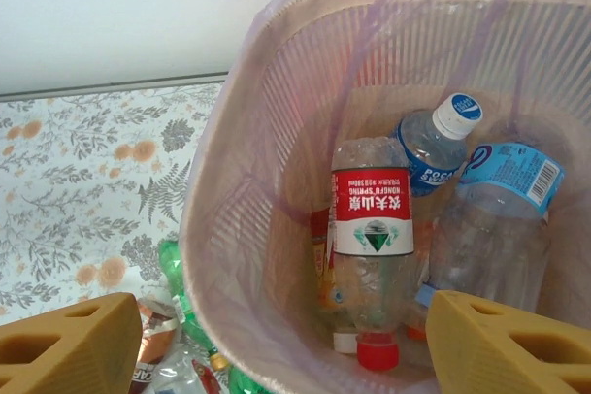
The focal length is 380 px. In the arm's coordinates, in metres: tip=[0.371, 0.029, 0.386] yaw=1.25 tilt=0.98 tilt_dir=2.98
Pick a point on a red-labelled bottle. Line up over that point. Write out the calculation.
Red-labelled bottle: pixel (369, 231)
Where the gripper would land: (354, 358)
Offset right in the picture: about 0.023 m
Offset up in the picture: about 0.081 m
Picture right, in the arm's axes = (cos(yaw), sin(yaw)) = (cos(1.25), sin(1.25)) = (0.315, 0.949)
Picture up, in the arm's axes = (-sin(yaw), cos(yaw)) = (-0.949, 0.315)
Move = offset right * picture right + offset up * picture up = 0.023 * (0.315, 0.949) + 0.081 * (-0.949, 0.315) = (-0.070, 0.047) m
Goal = tip + move = (0.371, 0.029) + (-0.070, 0.047) = (0.301, 0.076) m
Distance to move = sqrt((-0.070)^2 + 0.047^2) = 0.084 m
Lined up before moving (within 0.02 m)? 0.084 >= 0.02, so no
